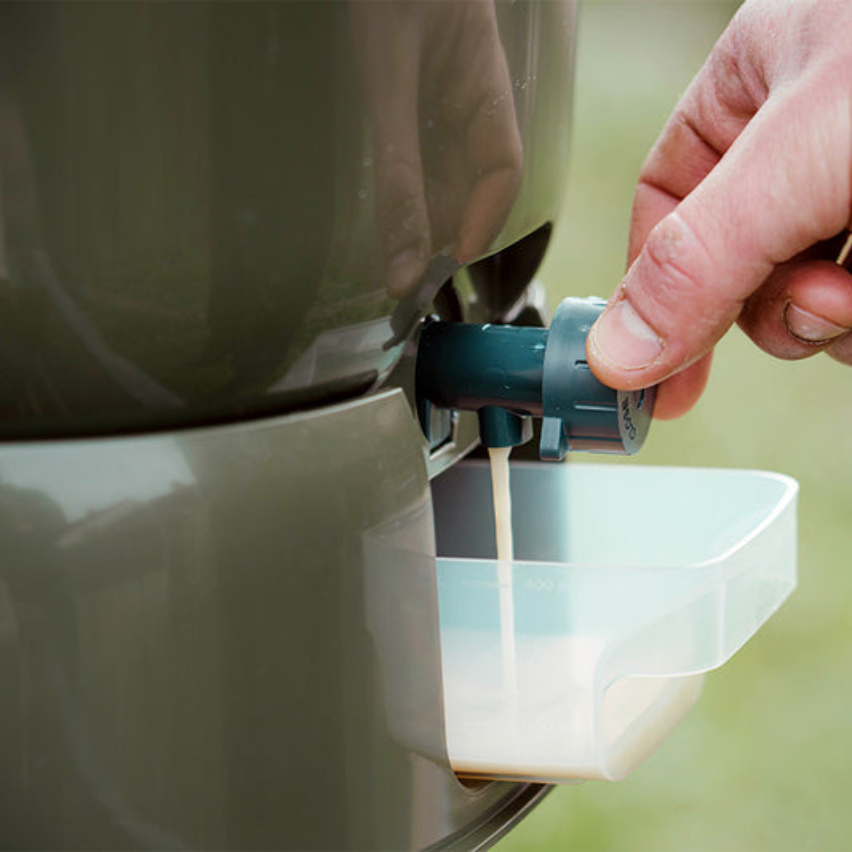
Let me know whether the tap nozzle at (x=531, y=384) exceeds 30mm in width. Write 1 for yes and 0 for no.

1

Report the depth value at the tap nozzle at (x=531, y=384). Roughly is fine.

47cm

